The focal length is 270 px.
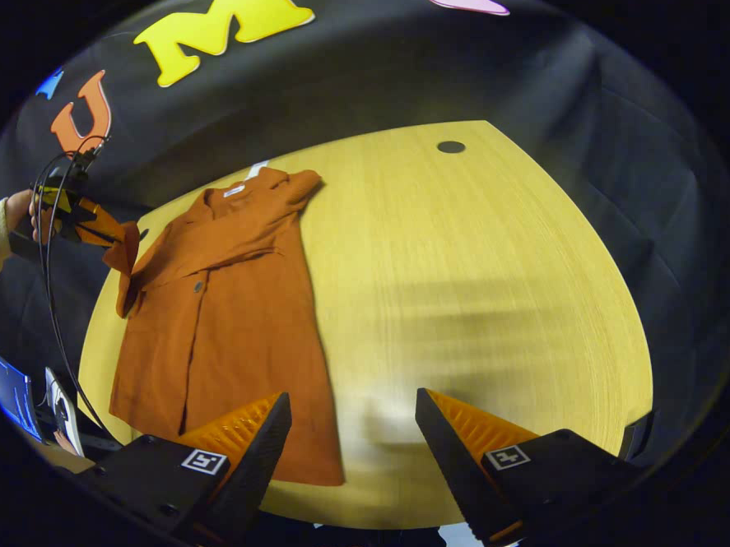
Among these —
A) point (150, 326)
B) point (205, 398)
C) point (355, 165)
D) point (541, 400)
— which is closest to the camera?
point (541, 400)

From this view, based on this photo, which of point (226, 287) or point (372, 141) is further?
point (372, 141)

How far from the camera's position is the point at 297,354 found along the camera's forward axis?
25.7 cm

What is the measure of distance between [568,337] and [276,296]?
13.14 inches

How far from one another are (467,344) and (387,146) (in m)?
0.454

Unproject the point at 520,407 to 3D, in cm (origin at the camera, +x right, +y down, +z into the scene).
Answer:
(14.2, 13.5, 18.0)

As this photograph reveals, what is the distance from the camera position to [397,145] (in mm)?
480

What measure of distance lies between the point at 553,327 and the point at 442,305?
124 millimetres

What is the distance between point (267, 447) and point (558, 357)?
255 millimetres

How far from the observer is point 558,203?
30.2 centimetres

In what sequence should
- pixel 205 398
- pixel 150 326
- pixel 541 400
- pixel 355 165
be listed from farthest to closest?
pixel 355 165, pixel 150 326, pixel 205 398, pixel 541 400

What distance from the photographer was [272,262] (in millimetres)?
348

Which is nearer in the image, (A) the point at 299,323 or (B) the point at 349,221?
(A) the point at 299,323

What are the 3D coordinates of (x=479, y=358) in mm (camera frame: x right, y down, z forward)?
(108, 89, 220)

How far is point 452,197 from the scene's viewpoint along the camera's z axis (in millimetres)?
353

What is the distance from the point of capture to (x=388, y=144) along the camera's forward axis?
49.1 centimetres

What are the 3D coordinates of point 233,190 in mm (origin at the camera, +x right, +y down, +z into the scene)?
(-297, -218, 525)

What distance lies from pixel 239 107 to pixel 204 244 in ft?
1.099

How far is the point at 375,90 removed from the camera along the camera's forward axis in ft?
1.371

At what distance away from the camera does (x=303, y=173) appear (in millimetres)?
448

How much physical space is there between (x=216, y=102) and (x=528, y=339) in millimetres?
667

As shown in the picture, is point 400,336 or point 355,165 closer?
point 400,336

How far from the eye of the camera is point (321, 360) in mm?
250
